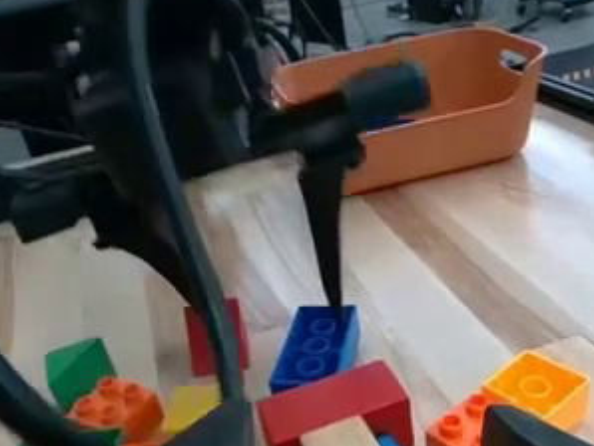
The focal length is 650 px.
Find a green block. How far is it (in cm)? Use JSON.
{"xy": [78, 363], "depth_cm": 32.7}
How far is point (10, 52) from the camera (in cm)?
84.7
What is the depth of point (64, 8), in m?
0.836
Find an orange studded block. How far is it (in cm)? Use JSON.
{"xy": [118, 407], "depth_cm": 30.7}
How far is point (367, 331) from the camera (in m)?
0.361
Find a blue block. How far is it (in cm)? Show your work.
Position in the image: (323, 341)
Opposite edges: (282, 350), (358, 347)
Size in pixels = sqrt((358 - 282)^2 + (350 - 347)^2) = 76 px
Physical size: about 3.7 cm
Distance from the camera = focal length * physical size / size in pixels = 650 * 3.7 / 76 = 31.6 cm
